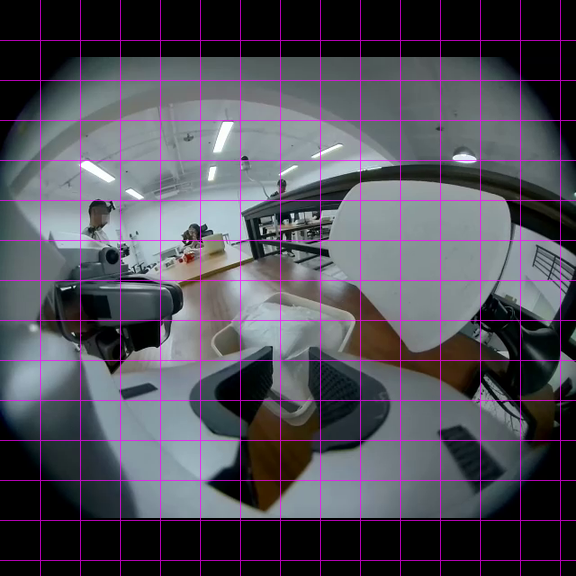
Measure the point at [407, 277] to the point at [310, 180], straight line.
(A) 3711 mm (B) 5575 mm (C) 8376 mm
B
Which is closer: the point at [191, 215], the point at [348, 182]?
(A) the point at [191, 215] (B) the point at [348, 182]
B
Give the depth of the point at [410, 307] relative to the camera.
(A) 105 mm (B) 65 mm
A
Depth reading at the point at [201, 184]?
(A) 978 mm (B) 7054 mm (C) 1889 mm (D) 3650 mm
D
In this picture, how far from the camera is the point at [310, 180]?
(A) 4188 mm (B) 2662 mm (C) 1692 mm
A
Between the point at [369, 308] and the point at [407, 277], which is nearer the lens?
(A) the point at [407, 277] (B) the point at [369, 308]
A
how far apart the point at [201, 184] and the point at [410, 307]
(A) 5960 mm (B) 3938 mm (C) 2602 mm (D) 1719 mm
A
